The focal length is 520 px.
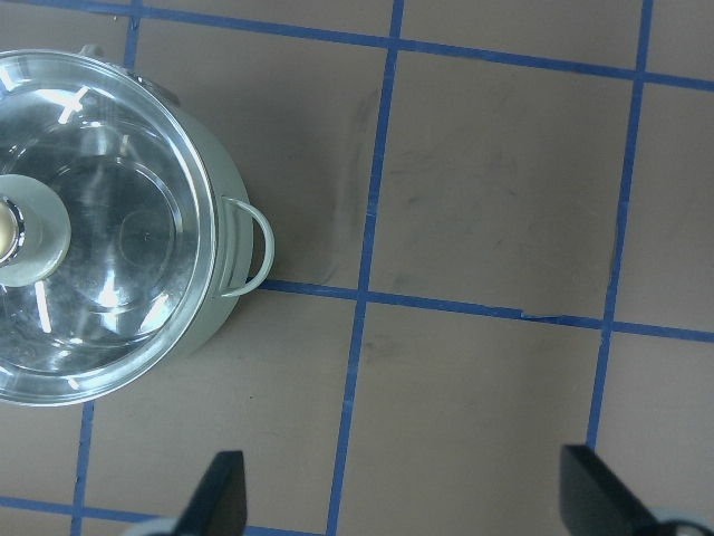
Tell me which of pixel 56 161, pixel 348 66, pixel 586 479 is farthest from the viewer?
pixel 348 66

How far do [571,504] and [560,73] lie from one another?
1.466 feet

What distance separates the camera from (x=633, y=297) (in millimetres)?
494

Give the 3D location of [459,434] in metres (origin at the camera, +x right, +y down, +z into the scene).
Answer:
(0.091, 0.163, 0.495)

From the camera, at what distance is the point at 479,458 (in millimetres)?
496

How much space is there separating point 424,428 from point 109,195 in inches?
13.42

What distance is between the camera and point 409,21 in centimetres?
48.3

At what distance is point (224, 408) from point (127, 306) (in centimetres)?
16.1

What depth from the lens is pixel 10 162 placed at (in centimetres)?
38.2

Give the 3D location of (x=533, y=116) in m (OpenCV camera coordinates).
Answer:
(0.161, -0.140, 0.488)

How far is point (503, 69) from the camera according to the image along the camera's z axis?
48.6 cm

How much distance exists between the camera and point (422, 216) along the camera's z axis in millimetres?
488

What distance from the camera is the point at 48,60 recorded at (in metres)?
0.343

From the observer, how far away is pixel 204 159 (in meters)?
0.353

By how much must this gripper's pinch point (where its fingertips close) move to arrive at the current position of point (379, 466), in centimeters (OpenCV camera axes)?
(0.5, 13.3, 33.5)

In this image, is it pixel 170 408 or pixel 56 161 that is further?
pixel 170 408

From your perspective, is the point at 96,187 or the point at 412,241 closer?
the point at 96,187

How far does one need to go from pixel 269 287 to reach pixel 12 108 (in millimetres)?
241

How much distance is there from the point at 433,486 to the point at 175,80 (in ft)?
1.492

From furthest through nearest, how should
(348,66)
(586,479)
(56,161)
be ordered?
(348,66) → (56,161) → (586,479)

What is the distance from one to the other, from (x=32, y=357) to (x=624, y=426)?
51.5 centimetres

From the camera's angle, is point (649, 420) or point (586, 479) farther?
point (649, 420)

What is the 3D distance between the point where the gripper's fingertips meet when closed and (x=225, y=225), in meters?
0.246

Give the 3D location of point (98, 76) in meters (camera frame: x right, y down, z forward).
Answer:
(-0.180, -0.128, 0.349)

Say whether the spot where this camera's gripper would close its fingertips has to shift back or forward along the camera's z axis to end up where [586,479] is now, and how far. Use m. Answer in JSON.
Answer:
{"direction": "back", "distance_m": 0.032}

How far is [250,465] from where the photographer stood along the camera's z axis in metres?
0.492

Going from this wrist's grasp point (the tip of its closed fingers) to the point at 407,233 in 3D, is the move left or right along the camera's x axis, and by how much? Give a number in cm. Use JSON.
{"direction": "right", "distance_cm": 3.1}
